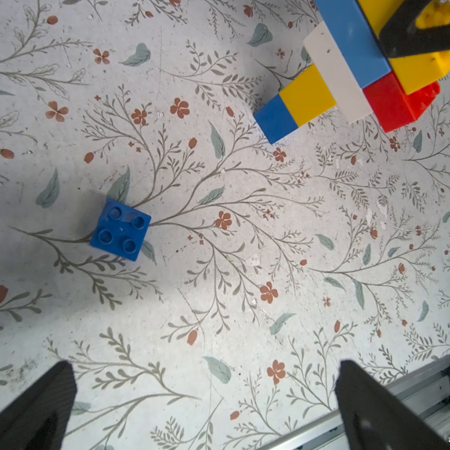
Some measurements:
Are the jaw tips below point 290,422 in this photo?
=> No.
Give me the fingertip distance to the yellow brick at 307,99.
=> Roughly 19.8 centimetres.
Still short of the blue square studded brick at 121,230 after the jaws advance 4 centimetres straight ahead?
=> yes
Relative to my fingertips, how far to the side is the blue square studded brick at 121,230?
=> 5.4 centimetres left, more or less.
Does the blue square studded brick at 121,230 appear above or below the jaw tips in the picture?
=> The blue square studded brick at 121,230 appears above the jaw tips in the picture.
